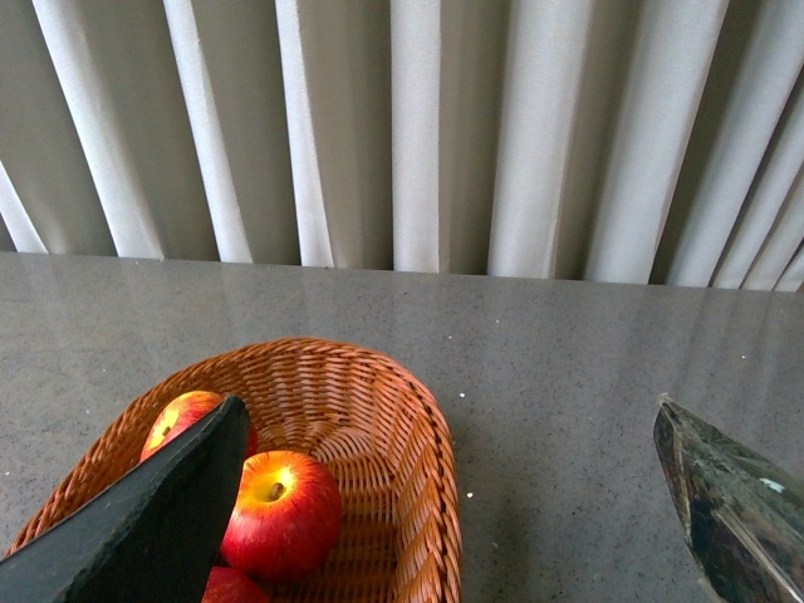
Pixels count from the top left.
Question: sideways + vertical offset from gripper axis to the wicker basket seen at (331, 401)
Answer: left: 6.8 centimeters, then down: 20.9 centimeters

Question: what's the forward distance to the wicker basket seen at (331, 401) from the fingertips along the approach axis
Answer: 25.0 centimeters

